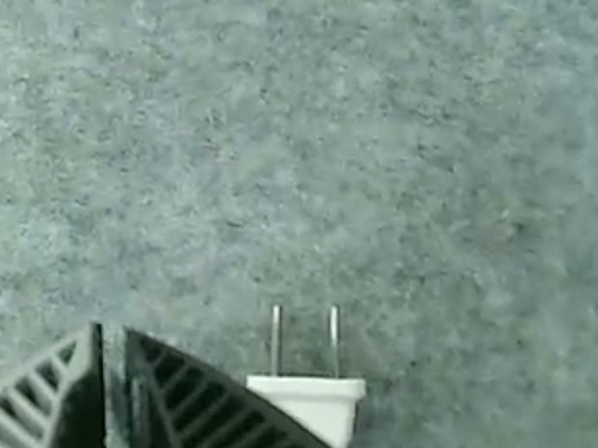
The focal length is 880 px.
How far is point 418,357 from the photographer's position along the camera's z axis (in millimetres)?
191

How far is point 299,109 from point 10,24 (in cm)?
7.4

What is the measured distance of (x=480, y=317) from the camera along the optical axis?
7.73 inches

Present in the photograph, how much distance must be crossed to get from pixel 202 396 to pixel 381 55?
0.127 meters

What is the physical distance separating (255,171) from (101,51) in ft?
0.158

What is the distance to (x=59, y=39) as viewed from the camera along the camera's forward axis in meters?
0.208

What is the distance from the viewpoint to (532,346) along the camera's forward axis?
7.70 inches

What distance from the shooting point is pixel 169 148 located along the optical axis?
20.1cm

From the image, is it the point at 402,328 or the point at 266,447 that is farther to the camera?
the point at 402,328

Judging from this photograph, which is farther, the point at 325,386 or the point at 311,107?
the point at 311,107

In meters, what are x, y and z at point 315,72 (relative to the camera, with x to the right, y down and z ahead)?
(0.004, -0.036, 0.214)

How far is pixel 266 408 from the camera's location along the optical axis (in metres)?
0.108

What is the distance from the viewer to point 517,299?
199 millimetres

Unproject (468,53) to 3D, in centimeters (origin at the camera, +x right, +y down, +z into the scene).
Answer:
(4.1, -4.2, 22.0)

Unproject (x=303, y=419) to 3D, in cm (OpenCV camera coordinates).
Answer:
(0.1, 3.7, 17.2)

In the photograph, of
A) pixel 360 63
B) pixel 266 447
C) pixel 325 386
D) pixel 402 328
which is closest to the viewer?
pixel 266 447

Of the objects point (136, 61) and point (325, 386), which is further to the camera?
point (136, 61)

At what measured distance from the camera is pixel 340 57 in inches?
8.50

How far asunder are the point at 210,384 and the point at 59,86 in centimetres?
11.4

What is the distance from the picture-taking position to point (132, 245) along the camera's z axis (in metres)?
0.192

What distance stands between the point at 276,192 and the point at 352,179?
1.8cm

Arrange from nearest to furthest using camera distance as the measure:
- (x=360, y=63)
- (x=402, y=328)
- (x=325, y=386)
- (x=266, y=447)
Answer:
(x=266, y=447) → (x=325, y=386) → (x=402, y=328) → (x=360, y=63)

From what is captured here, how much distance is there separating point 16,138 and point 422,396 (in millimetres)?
106
